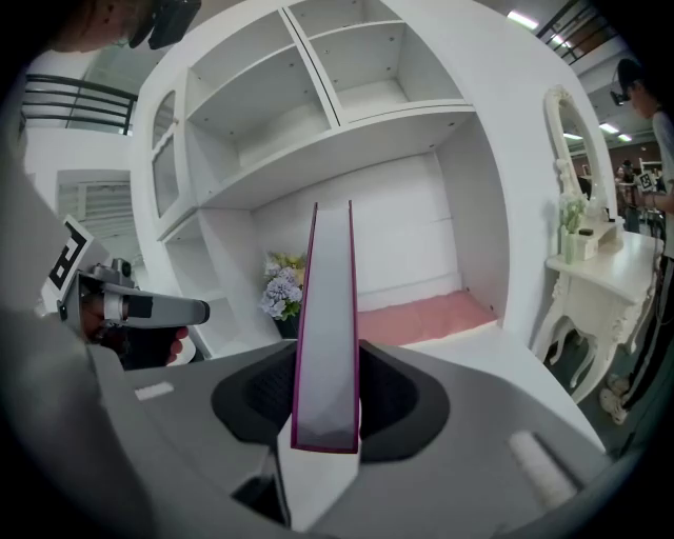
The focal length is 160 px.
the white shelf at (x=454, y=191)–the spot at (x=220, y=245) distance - 71.2 centimetres
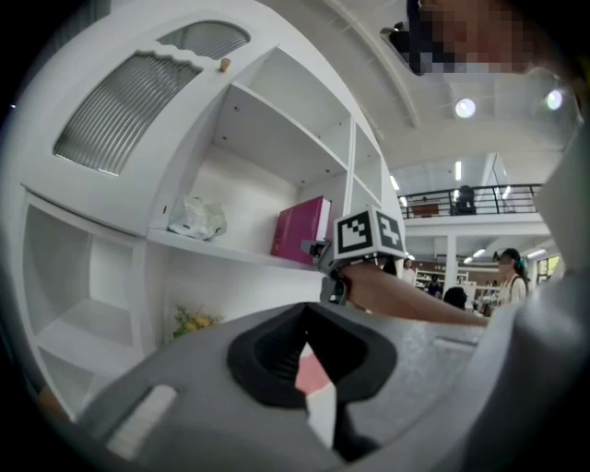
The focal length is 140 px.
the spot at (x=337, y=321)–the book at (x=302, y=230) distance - 28.7 centimetres
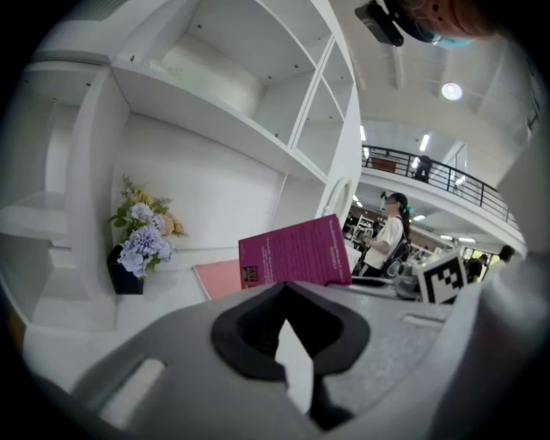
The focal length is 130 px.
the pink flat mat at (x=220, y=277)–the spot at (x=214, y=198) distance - 31.8 centimetres
